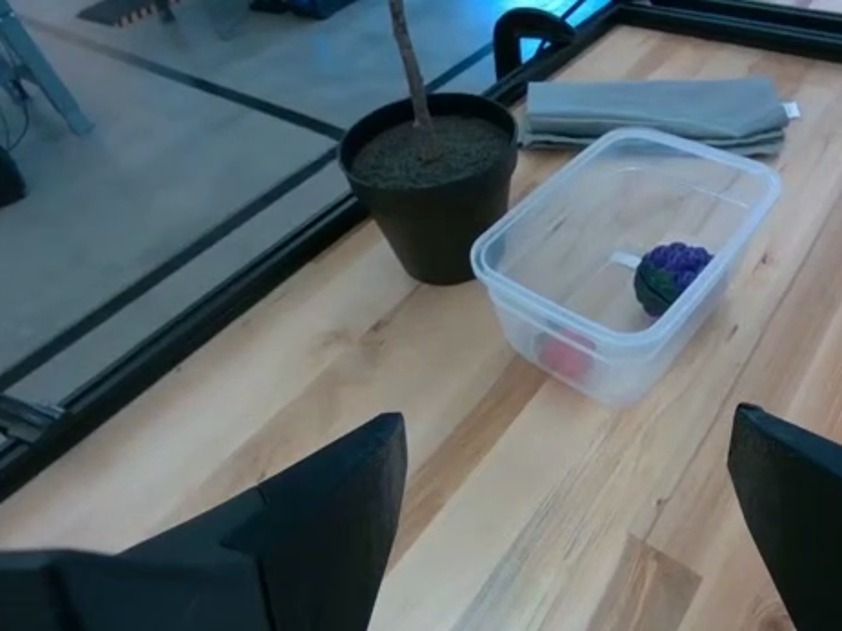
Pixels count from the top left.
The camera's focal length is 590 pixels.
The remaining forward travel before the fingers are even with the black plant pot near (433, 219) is 0.282 m.
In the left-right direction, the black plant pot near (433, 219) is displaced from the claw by 0.060 m left.
